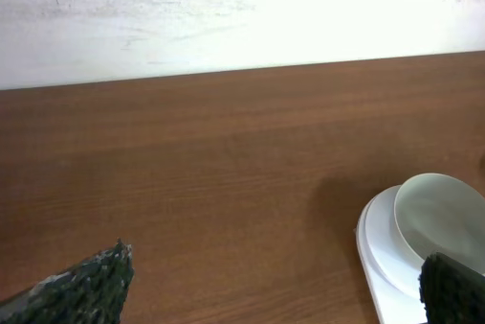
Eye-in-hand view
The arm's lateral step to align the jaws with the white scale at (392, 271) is 13cm to the right.
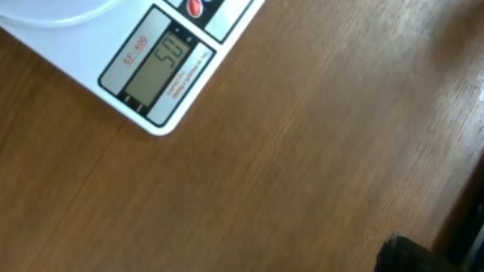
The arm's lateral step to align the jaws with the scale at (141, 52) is 3cm to the left.
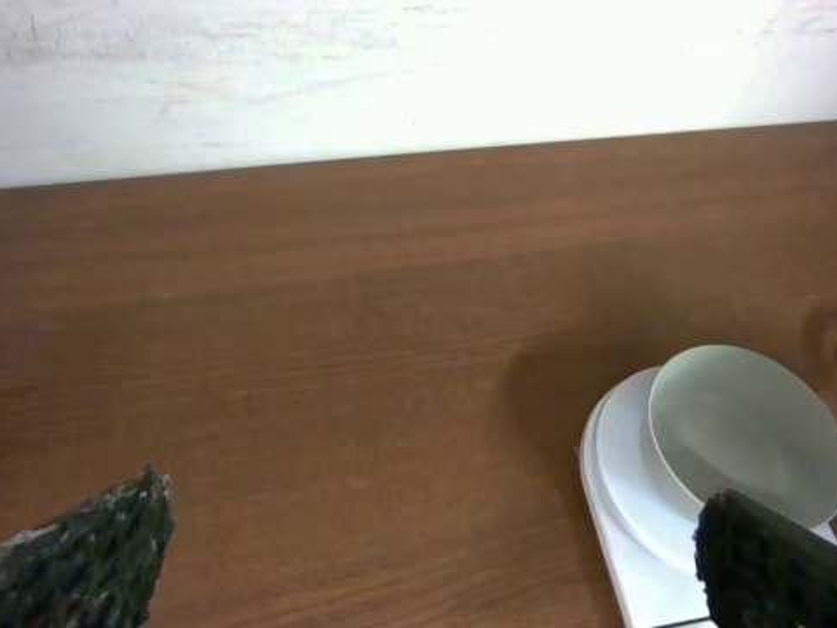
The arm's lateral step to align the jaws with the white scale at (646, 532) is 12cm to the right.
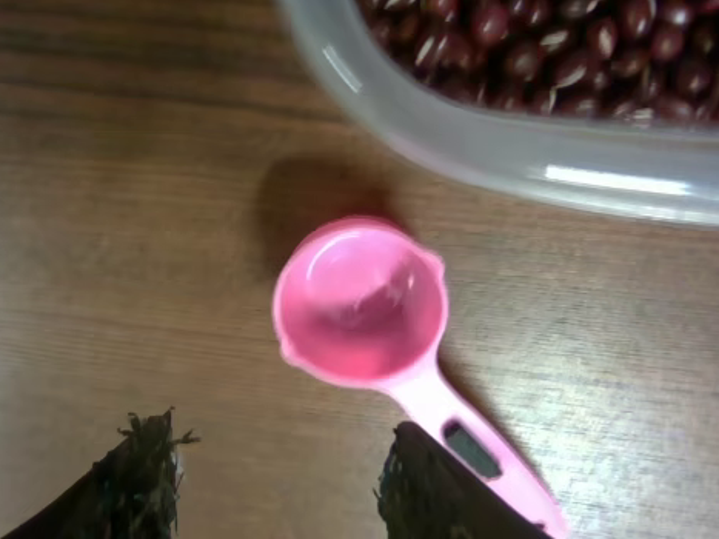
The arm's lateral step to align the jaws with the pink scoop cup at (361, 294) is 2cm to the right.
